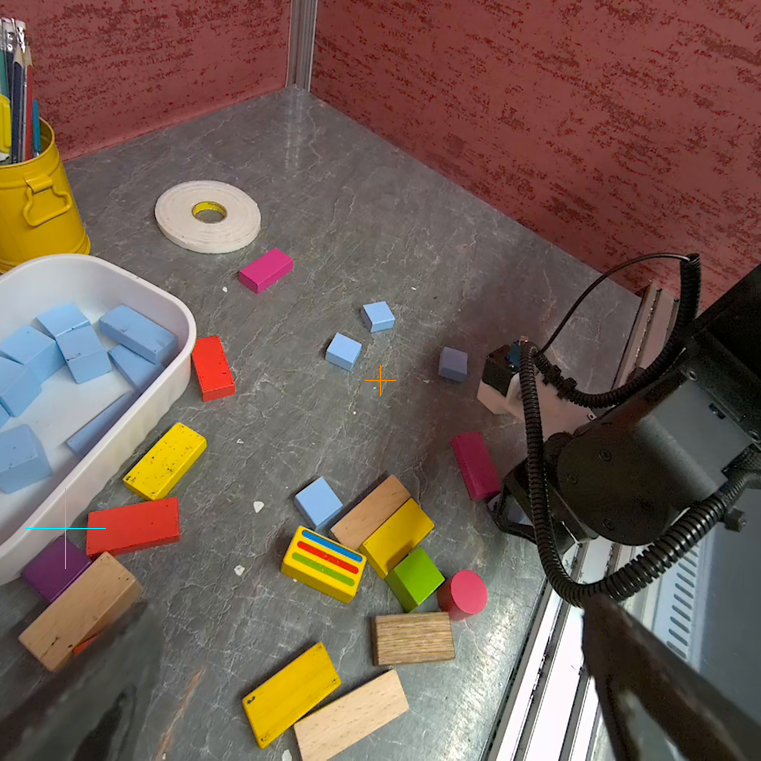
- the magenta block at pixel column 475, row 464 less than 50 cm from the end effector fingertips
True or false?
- True.
